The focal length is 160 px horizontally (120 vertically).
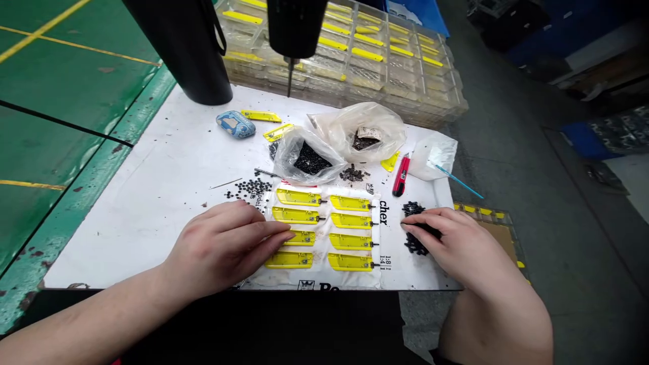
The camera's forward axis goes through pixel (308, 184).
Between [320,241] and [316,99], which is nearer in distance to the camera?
[320,241]

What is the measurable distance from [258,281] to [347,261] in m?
0.14

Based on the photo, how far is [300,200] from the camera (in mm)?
270

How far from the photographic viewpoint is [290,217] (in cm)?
25.8

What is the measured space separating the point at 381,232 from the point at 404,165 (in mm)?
195

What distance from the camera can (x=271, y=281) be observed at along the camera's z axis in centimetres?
22.1

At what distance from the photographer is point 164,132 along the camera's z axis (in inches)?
10.39

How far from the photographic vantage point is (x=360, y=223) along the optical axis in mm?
281

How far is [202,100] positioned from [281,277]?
1.351ft

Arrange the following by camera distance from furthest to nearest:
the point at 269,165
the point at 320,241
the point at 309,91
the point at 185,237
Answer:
the point at 309,91
the point at 269,165
the point at 320,241
the point at 185,237

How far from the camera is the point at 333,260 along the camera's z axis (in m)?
0.25

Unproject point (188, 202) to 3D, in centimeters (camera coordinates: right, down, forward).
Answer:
(-17.8, 3.6, 23.7)

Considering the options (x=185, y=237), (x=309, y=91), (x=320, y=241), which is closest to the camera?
(x=185, y=237)

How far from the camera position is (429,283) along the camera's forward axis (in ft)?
0.91

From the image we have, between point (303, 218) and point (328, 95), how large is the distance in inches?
14.28

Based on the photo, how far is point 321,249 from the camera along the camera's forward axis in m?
0.25

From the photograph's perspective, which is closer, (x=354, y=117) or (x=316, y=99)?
(x=354, y=117)

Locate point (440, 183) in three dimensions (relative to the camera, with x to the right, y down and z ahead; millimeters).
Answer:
(295, -3, 358)

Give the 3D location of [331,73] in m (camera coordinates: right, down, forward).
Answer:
(0.045, -0.280, 0.305)

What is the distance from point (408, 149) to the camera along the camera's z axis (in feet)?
1.23

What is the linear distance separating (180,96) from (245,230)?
35.1 centimetres

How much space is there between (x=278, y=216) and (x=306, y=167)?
0.12m

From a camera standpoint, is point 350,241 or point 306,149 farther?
point 306,149
